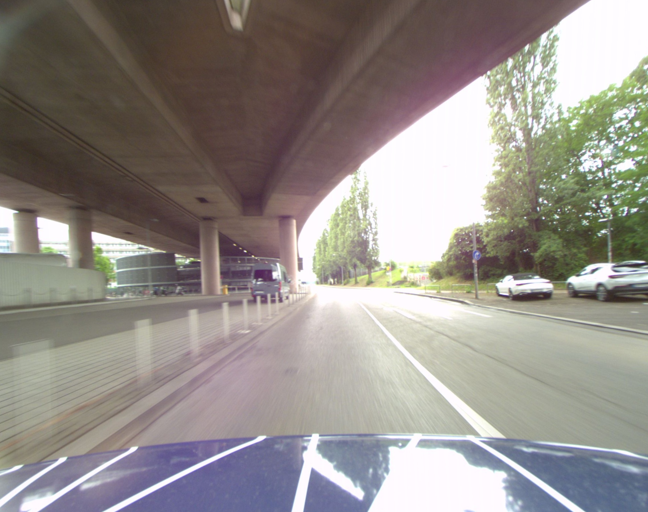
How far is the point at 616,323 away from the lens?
9.51 metres

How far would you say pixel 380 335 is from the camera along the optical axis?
891 cm

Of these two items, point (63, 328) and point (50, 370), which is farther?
point (63, 328)

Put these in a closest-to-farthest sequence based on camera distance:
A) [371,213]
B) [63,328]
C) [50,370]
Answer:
[50,370] < [63,328] < [371,213]

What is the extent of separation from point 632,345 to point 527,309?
22.8ft

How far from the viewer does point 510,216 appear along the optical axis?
24.7 metres

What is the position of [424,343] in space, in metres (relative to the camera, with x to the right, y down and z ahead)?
(2.54, 2.25, 7.60)

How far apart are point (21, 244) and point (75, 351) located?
3036 cm

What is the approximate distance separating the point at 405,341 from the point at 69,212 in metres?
32.8

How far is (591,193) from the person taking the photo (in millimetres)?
22510

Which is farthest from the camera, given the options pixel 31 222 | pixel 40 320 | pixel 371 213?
pixel 371 213

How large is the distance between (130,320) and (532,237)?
30.5 meters

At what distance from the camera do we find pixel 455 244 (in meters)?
30.9

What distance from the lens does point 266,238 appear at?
51279 millimetres

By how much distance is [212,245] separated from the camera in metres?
34.5

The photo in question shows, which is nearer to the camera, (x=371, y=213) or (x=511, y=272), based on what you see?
(x=511, y=272)

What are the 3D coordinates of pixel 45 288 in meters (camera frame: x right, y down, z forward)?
(-18.13, 2.10, 19.00)

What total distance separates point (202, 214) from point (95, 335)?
89.7ft

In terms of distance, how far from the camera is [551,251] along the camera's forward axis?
72.5 feet

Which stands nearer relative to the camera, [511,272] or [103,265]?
[511,272]

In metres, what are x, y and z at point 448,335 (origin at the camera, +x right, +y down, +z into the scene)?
(3.51, 2.29, 8.52)

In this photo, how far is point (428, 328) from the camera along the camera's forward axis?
9880 mm

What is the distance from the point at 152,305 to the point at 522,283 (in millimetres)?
21720
